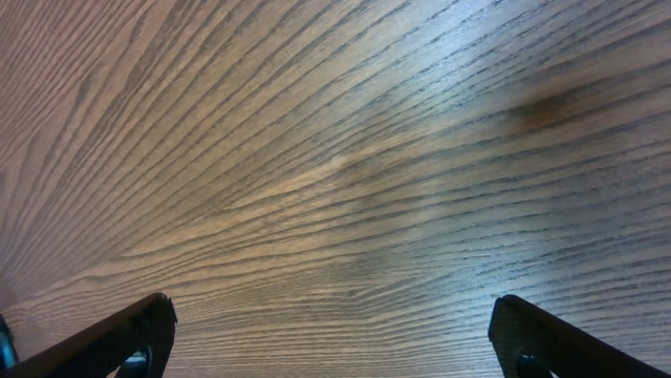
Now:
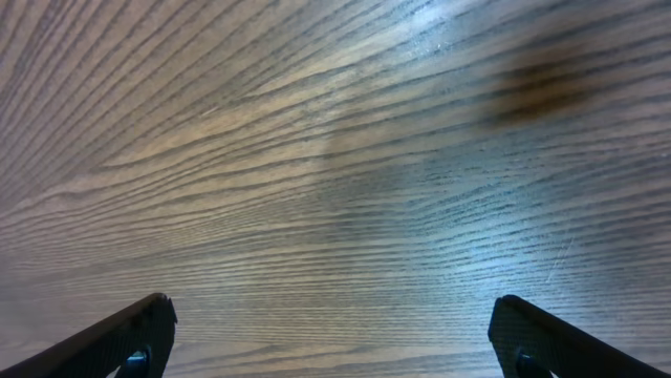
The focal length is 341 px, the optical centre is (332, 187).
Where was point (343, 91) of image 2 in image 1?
[291, 209]
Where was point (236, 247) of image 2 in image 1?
[225, 324]
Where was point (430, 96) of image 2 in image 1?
[352, 214]
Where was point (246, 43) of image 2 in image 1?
[221, 173]
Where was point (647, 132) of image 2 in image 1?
[504, 244]
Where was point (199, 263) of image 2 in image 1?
[197, 337]
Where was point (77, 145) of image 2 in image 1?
[101, 239]
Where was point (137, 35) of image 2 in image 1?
[145, 163]
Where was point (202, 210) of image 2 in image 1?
[197, 293]
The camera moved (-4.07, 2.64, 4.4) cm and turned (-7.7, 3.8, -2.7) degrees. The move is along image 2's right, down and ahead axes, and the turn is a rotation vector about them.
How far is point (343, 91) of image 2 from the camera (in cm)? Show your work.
Match in image 1: (291, 209)
Lens distortion: small
Corrected for the turn = (291, 209) rotated by (7.7, -3.8, 2.7) degrees = (268, 161)
Shift in x = 268 − 343 = -75 px
Pixels from centre = 268 − 332 = -64 px
Depth = (focal length × move right − pixels from centre × move ahead) ÷ shift = (341 × (-4.07) − (-64) × 4.4) ÷ (-75) = (-1387.87 − (-281.6)) ÷ (-75) = -1106.27 ÷ (-75) = 14.8 cm
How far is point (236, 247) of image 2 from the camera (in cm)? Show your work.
Match in image 1: (225, 324)
Lens distortion: small
Corrected for the turn = (225, 324) rotated by (7.7, -3.8, 2.7) degrees = (200, 270)
Shift in x = 200 − 236 = -36 px
Pixels from centre = 200 − 332 = -132 px
Depth = (focal length × move right − pixels from centre × move ahead) ÷ shift = (341 × (-4.07) − (-132) × 4.4) ÷ (-36) = (-1387.87 − (-580.8)) ÷ (-36) = -807.07 ÷ (-36) = 22.4 cm
